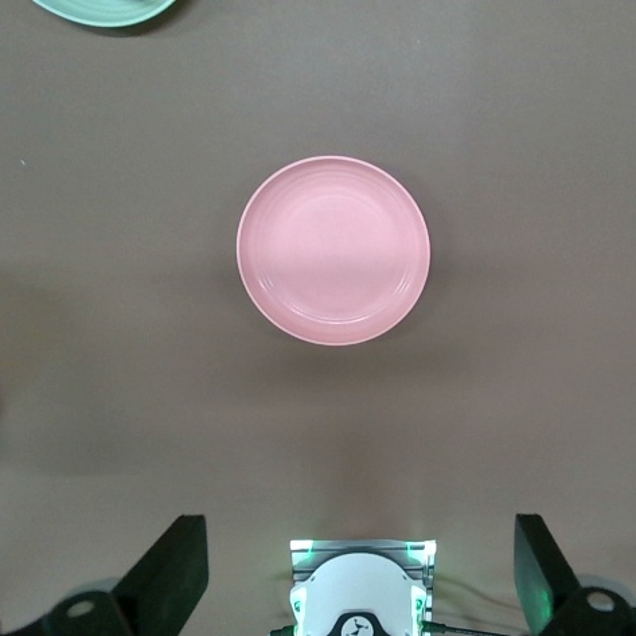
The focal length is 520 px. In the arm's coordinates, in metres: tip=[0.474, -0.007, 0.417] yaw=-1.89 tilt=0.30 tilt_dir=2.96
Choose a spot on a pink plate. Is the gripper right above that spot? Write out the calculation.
Pink plate: at (332, 242)
Spot straight below the gripper: (368, 239)
Gap right in the image ≈ -0.038 m
Gap up in the image ≈ -0.003 m
Image right, in the arm's axes = (cos(yaw), sin(yaw)) = (cos(-1.89), sin(-1.89)) = (-0.314, -0.949)
Image up, in the arm's axes = (-sin(yaw), cos(yaw)) = (0.949, -0.314)
Move = gap right × image right + gap up × image up = -0.038 × (-0.314, -0.949) + (-0.003) × (0.949, -0.314) = (0.009, 0.037) m
Goal = tip + move = (0.474, -0.007) + (0.009, 0.037) = (0.483, 0.030) m
Distance to move = √(0.009² + 0.037²) = 0.038 m
Lined up (within 0.02 m)? 0.038 ≥ 0.02, so no
